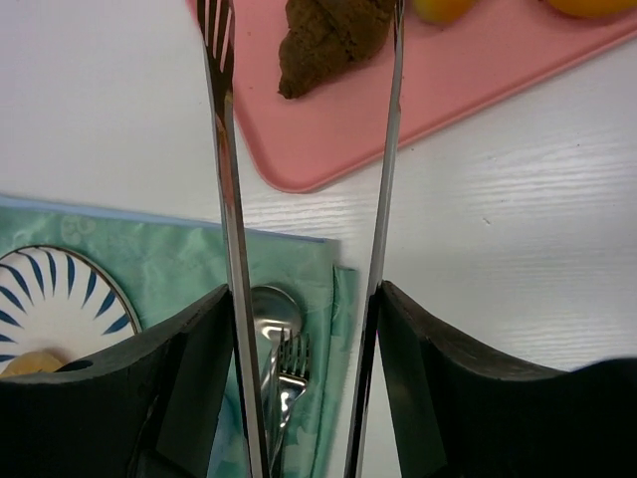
In a horizontally flipped, selfie-style version of this photo, is the pink tray at (510,44) on the right or left?
=> left
To centre the striped plate at (63,308) in a zoomed-in view, which direction should the view window pan, right or left?
=> left
